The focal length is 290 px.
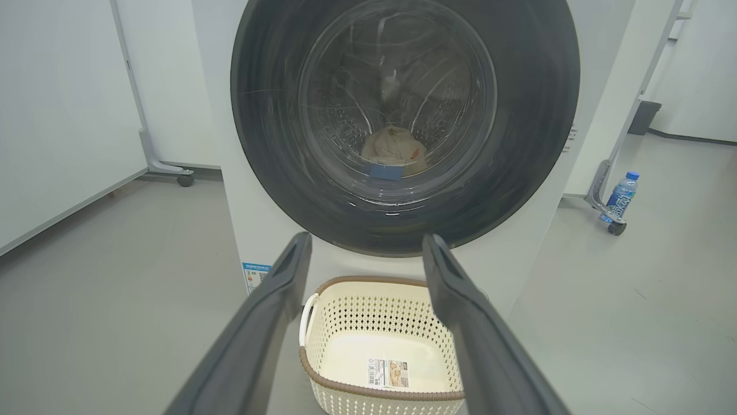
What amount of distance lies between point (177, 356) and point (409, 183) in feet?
1.824

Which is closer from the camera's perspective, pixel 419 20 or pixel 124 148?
pixel 419 20

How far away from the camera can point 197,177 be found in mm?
1217

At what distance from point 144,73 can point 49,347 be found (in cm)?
86.8

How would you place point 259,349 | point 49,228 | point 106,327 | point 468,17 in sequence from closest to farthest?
point 259,349 < point 468,17 < point 106,327 < point 49,228

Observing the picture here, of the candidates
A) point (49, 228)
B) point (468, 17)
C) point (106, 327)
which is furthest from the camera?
point (49, 228)

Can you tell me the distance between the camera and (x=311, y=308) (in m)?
0.502

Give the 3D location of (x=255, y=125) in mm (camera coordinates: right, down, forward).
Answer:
(-165, -119, 409)

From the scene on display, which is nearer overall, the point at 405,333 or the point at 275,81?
the point at 275,81

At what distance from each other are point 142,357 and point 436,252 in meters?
0.697

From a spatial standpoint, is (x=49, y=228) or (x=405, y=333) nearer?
(x=405, y=333)

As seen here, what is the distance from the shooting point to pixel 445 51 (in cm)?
40.5

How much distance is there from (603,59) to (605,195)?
1.013m

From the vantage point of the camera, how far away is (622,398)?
0.524 meters

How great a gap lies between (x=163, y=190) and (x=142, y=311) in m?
0.664

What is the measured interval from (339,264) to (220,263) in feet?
1.333

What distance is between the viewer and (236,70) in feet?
1.232

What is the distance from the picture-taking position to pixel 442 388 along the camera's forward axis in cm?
51.9

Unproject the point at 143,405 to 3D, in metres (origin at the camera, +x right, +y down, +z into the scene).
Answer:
(-0.381, 0.336, 0.467)

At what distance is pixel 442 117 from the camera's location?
0.475 meters

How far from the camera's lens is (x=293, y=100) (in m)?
0.428

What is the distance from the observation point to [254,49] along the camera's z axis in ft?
1.212

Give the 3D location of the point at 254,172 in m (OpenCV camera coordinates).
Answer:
(-0.181, -0.055, 0.450)
